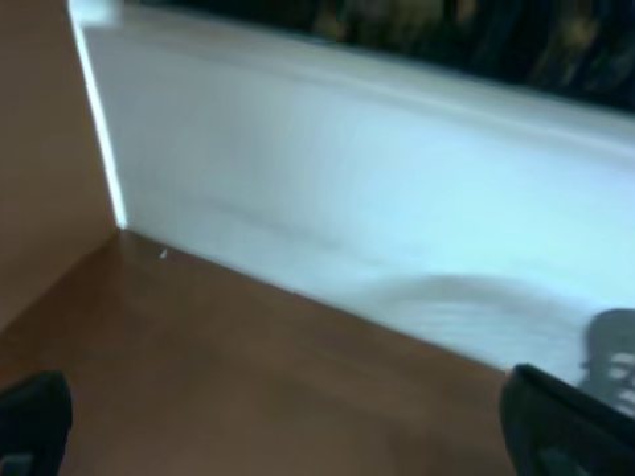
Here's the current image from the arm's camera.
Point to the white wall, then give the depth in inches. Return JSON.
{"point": [401, 198], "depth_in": 22.1}
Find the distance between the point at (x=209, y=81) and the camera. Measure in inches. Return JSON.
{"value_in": 21.8}
